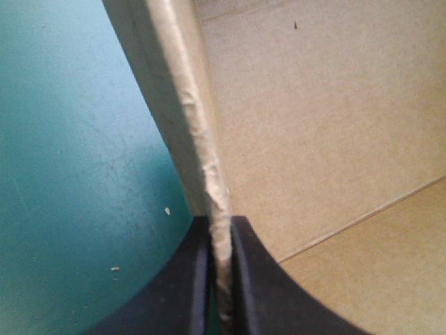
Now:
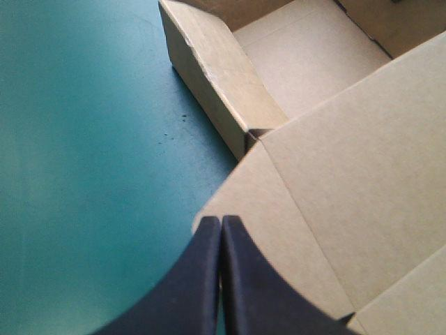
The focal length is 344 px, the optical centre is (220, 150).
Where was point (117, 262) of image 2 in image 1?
out of view
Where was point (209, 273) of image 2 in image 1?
on the gripper
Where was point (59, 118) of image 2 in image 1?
out of view
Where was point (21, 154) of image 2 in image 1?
out of view
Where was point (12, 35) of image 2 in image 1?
out of view
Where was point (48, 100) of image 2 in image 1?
out of view
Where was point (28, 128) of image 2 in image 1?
out of view
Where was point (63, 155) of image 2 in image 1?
out of view
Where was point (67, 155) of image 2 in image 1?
out of view
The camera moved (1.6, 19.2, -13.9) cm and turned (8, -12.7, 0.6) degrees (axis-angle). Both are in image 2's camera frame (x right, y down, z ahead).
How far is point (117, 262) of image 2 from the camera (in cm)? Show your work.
In image 1: out of view, so can't triangulate
Depth ≈ 36.4 cm
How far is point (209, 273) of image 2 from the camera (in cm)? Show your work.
In image 1: it moves with the camera, so can't triangulate
Depth ≈ 8.2 cm
